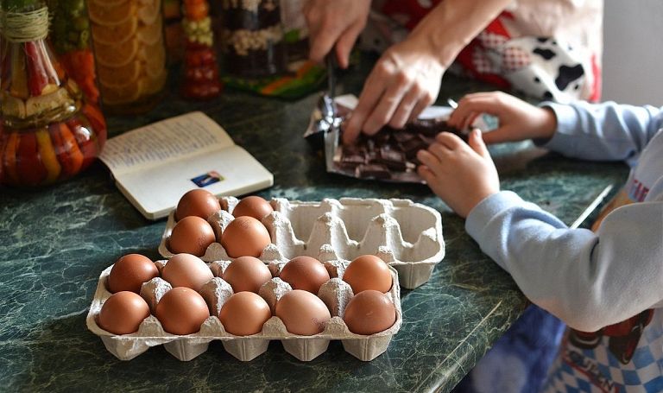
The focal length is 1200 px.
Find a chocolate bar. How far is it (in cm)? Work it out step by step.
Position in the image: (392, 150)
Opposite edges: (342, 167), (457, 129)
Apparent span = √((457 − 342)² + (167 − 129)²) = 121 px
True span ≈ 12.8 cm
Distance from the camera = focal length × true span / apparent span = 1200 × 12.8 / 121 = 126.9 cm
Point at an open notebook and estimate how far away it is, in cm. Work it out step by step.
Position in the image: (180, 163)
Opposite edges: (101, 160), (260, 163)
Apparent span = √((260 − 101)² + (163 − 160)²) = 159 px
True span ≈ 16.7 cm
Distance from the camera = focal length × true span / apparent span = 1200 × 16.7 / 159 = 126.0 cm
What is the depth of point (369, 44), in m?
1.53
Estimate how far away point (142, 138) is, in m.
1.30
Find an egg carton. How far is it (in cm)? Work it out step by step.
Position in the image: (270, 327)
Opposite edges: (86, 322), (400, 312)
Apparent span = √((400 − 86)² + (322 − 312)²) = 314 px
True span ≈ 25.8 cm
Distance from the camera = focal length × true span / apparent span = 1200 × 25.8 / 314 = 98.6 cm
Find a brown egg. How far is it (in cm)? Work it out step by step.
Position in the image: (302, 313)
Opposite edges: (277, 301), (326, 323)
Apparent span = √((326 − 277)² + (323 − 301)²) = 54 px
True span ≈ 4.4 cm
Distance from the camera = focal length × true span / apparent span = 1200 × 4.4 / 54 = 97.8 cm
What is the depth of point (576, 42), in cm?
140.5
